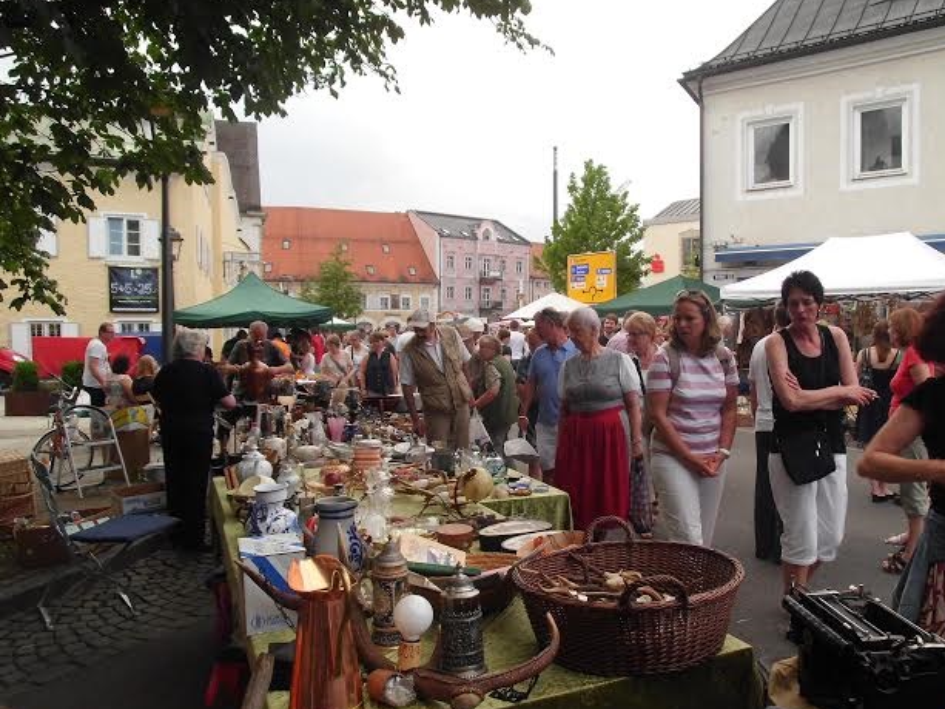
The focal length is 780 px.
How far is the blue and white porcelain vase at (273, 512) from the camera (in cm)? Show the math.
Edges: (270, 481), (270, 534)
Real span ≈ 20.2 cm
Apparent span = 534 − 481 = 53 px
Distance = focal length × real span ÷ apparent span = 780 × 20.2 ÷ 53 = 297.3 cm
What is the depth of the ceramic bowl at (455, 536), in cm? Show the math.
Edges: (435, 536), (474, 536)
Real span ≈ 14.8 cm
Apparent span = 474 − 435 = 39 px
Distance = focal length × real span ÷ apparent span = 780 × 14.8 ÷ 39 = 296.0 cm
